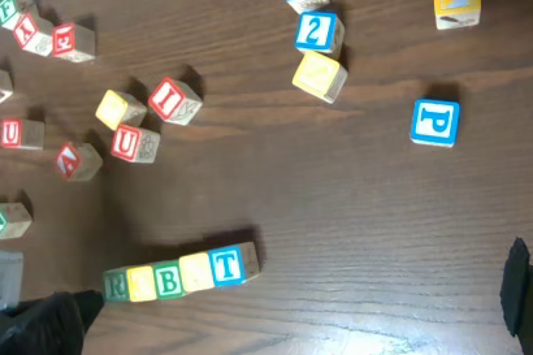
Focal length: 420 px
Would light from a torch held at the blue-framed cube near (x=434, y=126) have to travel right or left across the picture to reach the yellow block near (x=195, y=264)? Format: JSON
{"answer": "left"}

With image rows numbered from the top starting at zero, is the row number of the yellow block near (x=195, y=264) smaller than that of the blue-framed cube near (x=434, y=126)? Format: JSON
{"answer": "no"}

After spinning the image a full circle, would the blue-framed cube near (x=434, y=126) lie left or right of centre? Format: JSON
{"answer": "right"}

